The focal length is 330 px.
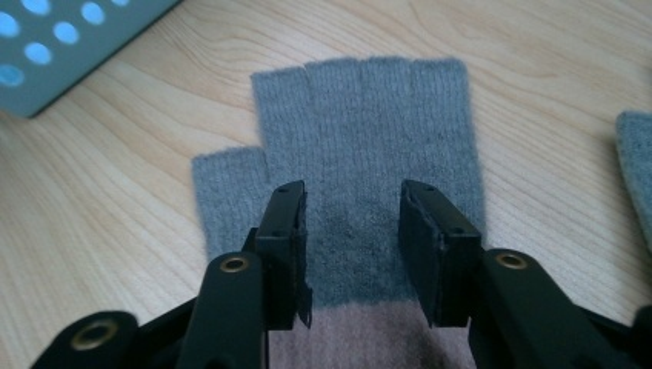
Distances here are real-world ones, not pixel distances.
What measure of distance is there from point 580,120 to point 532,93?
0.021 metres

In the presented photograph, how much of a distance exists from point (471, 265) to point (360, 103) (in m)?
0.094

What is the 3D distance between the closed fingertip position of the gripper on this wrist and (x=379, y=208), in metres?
0.018

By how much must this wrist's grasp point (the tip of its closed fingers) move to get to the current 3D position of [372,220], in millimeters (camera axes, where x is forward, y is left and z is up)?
(12, -9, -5)

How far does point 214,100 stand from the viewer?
0.155 meters

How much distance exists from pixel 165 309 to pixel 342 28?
14.7 cm

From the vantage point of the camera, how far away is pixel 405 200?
0.093m

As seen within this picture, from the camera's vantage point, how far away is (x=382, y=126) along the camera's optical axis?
14.0 centimetres

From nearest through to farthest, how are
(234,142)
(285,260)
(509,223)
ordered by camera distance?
(285,260) → (509,223) → (234,142)

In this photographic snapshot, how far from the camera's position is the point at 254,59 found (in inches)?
6.41

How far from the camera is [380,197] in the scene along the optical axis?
0.128 metres

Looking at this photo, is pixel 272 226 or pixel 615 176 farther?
pixel 615 176

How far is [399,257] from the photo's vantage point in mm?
119

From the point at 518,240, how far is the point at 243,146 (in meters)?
0.113

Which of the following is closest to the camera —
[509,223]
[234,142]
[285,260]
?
[285,260]

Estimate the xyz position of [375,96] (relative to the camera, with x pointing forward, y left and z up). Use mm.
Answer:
(147, -23, 39)

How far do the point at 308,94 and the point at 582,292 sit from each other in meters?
0.127

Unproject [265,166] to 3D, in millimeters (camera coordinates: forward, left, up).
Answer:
(139, 25, 8)

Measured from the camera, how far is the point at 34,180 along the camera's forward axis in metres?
0.147

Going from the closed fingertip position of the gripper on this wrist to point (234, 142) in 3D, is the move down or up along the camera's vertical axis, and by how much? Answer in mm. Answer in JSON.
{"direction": "up", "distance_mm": 27}

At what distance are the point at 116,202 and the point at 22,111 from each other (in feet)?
0.230

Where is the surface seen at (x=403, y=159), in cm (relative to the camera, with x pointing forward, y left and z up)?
(13.3, -3.2, 1.1)

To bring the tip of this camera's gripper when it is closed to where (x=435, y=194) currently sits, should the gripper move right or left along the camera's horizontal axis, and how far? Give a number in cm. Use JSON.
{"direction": "right", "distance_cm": 2.0}

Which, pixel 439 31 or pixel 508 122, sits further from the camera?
pixel 439 31

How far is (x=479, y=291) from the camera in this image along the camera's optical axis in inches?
2.69

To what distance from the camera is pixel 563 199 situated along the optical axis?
12.2cm

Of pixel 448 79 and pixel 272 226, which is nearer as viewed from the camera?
pixel 272 226
